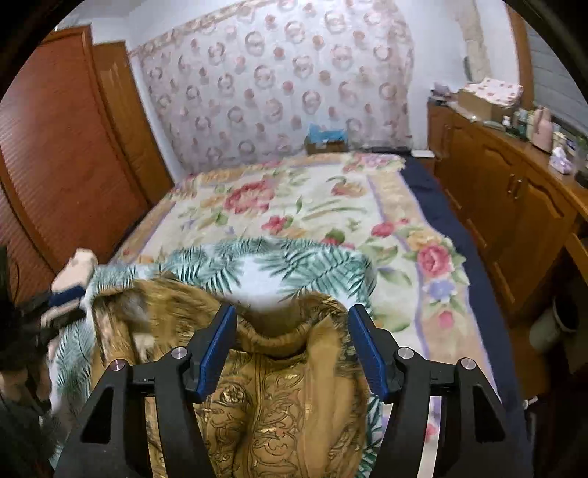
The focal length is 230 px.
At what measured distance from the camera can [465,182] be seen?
1113 millimetres

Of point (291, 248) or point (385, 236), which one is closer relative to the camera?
point (291, 248)

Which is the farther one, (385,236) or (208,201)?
(208,201)

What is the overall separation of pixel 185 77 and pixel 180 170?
3.126ft

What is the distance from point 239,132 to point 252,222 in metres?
1.290

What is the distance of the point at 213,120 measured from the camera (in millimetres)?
1643

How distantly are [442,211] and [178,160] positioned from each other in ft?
7.270

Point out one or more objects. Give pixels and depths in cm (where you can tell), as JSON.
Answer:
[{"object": "palm cloth", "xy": [294, 265], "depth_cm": 28.4}, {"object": "wooden wardrobe", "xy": [63, 140]}, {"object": "garment", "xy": [272, 397]}]

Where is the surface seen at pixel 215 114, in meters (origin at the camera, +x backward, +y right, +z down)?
(-1.614, -0.647, -1.146)

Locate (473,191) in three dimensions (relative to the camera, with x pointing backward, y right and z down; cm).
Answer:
(-103.2, 111.9, -35.7)

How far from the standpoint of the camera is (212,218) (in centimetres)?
93.6

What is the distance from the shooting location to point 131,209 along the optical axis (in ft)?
3.432

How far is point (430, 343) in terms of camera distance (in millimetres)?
403

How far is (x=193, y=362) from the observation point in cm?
6.8

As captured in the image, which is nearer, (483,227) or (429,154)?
(483,227)

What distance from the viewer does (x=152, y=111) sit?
5.098 ft

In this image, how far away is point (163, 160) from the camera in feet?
6.070

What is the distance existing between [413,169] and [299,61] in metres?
1.203
